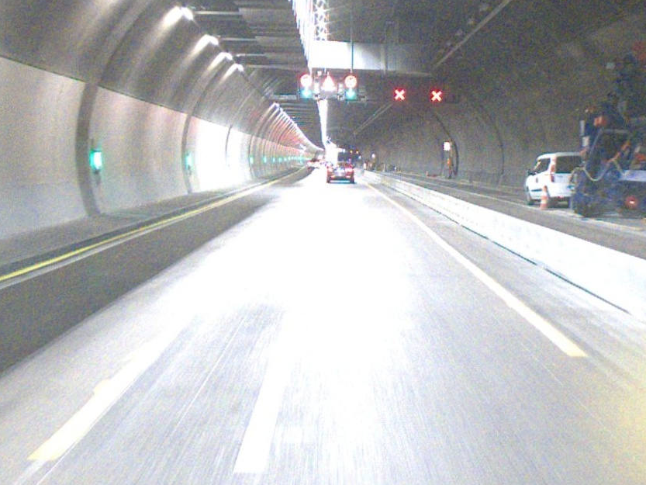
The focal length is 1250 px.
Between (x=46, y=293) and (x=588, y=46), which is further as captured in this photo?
(x=588, y=46)

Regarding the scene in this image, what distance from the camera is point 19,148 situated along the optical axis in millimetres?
23820

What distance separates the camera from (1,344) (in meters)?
10.5

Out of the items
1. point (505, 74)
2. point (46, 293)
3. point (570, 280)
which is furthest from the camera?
point (505, 74)

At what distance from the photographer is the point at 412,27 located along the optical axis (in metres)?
57.1

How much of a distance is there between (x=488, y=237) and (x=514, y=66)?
34969 mm

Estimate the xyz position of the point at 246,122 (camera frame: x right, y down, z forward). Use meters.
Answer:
(-4.83, -7.19, 78.81)

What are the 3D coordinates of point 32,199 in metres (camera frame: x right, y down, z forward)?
(-5.60, -0.80, 24.45)

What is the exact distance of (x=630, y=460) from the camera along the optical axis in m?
6.53

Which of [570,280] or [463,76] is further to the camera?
[463,76]

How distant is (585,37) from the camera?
142ft

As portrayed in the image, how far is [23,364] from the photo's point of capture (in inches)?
373

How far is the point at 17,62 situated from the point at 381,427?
55.9 feet

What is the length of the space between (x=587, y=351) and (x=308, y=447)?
411 centimetres

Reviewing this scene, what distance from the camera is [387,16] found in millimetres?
59961

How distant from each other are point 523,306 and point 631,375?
4225 millimetres

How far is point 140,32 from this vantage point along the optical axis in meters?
31.7

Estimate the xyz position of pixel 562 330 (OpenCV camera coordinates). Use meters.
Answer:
(2.20, 0.77, 11.52)

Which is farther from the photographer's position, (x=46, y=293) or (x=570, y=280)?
(x=570, y=280)

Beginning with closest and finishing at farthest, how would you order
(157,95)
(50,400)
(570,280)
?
(50,400), (570,280), (157,95)

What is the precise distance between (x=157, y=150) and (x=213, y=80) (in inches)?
363

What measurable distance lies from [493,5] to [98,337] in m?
39.8

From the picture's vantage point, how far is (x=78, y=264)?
1838cm
